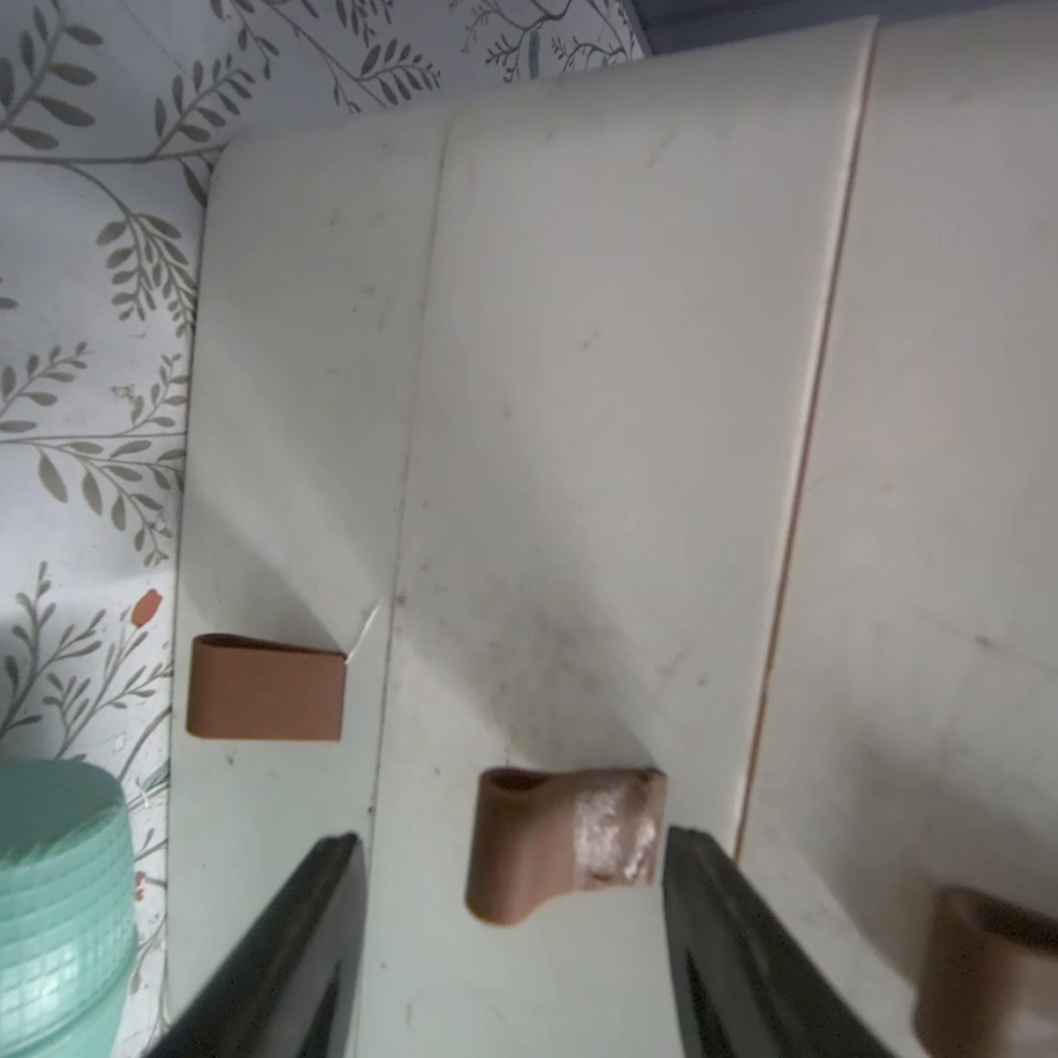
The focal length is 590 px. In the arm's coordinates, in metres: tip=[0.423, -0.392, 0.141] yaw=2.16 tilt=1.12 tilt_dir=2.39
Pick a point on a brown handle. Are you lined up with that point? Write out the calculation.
Brown handle: at (560, 845)
Spot straight below the gripper: (507, 863)
Gap right in the image ≈ 0.006 m
Gap up in the image ≈ 0.001 m
Image right, in the arm's axes = (cos(yaw), sin(yaw)) = (cos(2.16), sin(2.16)) = (-0.556, 0.831)
Image up, in the arm's axes = (-sin(yaw), cos(yaw)) = (-0.831, -0.556)
Move = gap right · image right + gap up · image up = 0.006 · (-0.556, 0.831) + 0.001 · (-0.831, -0.556) = (-0.004, 0.004) m
New position = tip + move = (0.423, -0.392) + (-0.004, 0.004) = (0.419, -0.388) m
Distance to move = √((-0.004)² + 0.004²) = 0.006 m
Lined up (within 0.02 m)? 0.006 < 0.02, so yes
